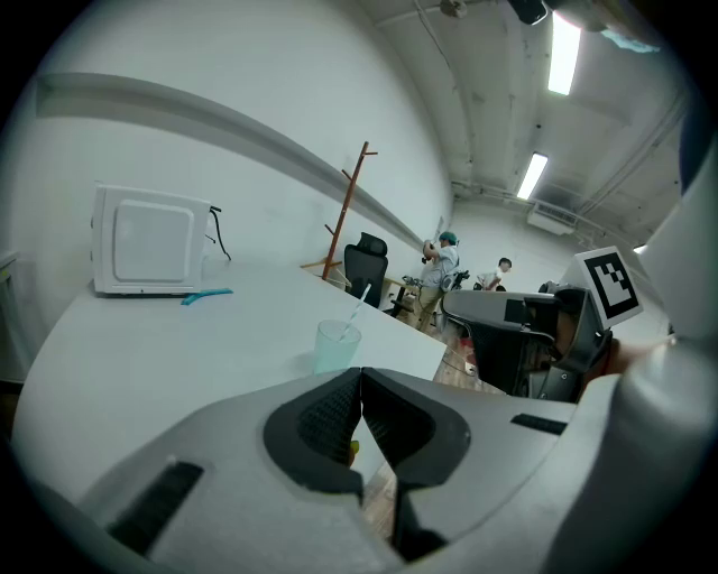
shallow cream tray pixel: not in frame
pixel of the cup: (x=336, y=345)
depth of the surface at (x=441, y=160): 2.34 metres
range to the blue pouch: no blue pouch visible
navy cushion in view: NO
